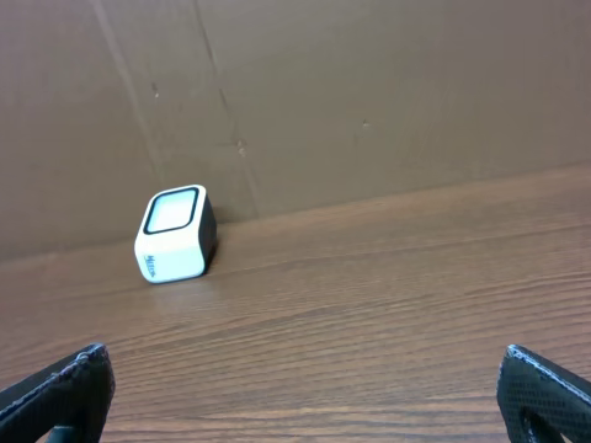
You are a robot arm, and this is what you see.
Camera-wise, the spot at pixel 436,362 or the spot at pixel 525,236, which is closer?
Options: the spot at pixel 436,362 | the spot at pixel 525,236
the spot at pixel 436,362
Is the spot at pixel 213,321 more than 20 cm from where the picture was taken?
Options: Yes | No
Yes
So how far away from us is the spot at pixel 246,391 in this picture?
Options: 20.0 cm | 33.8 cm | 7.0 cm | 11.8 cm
33.8 cm
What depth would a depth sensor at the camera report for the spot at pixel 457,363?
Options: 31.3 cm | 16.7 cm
31.3 cm
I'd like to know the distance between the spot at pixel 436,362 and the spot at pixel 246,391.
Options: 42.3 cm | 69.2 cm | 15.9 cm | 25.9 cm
15.9 cm
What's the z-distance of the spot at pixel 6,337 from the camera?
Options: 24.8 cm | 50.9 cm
50.9 cm
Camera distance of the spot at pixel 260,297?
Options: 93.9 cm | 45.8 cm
45.8 cm
